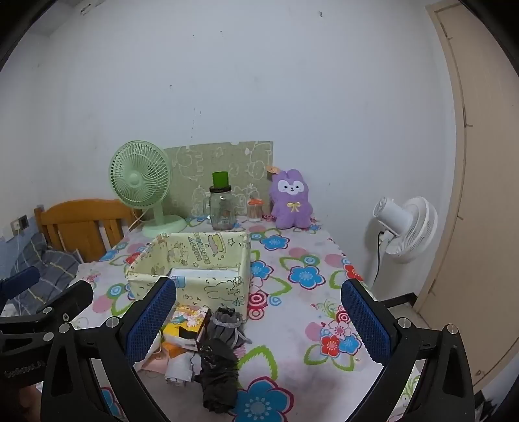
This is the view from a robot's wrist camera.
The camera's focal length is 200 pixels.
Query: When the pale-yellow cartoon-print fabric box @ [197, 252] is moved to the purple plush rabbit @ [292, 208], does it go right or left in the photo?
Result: right
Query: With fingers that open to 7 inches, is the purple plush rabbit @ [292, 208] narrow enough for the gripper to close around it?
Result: yes
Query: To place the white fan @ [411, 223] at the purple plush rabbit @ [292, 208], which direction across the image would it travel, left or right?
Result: left
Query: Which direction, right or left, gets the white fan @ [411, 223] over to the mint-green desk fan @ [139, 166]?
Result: left
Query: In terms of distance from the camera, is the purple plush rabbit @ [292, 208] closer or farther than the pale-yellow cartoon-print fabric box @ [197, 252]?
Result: farther
